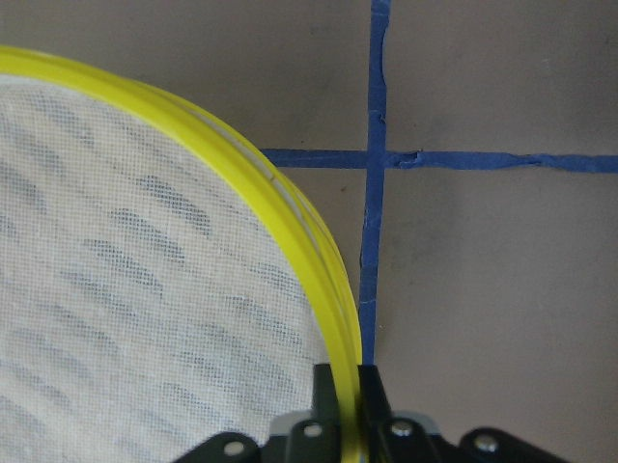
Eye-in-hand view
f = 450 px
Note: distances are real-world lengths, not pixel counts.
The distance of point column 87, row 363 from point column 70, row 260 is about 0.040m.
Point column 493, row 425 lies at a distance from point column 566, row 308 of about 0.087m.
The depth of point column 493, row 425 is 0.283m.
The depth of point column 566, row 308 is 0.268m.
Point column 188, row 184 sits 0.144m from the camera.
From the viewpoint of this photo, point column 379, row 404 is 0.129m away.
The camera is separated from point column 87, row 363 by 0.167m.
